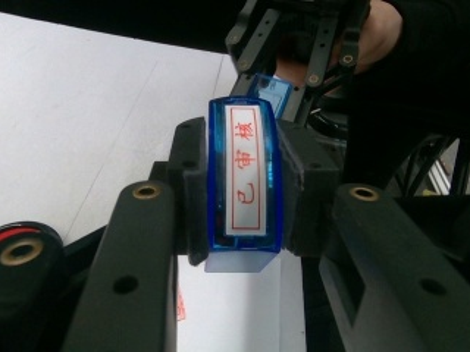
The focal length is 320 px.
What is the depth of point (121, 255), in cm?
5.9
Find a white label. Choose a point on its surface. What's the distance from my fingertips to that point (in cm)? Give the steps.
Where the fingertips would meet: pixel (229, 162), depth ≈ 10.8 cm
White label: pixel (244, 189), depth ≈ 9.7 cm
Ahead = object depth − fingertip depth = 9.7 − 10.8 = -1.1 cm
Right of the fingertips ≈ 0.4 cm
Down from the fingertips ≈ 0.9 cm
Straight-line distance = √(ahead² + right² + down²) = √((-1.1)² + 0.4² + 0.9²) = 1.5 cm
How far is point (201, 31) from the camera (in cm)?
60.4
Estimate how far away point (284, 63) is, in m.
0.223
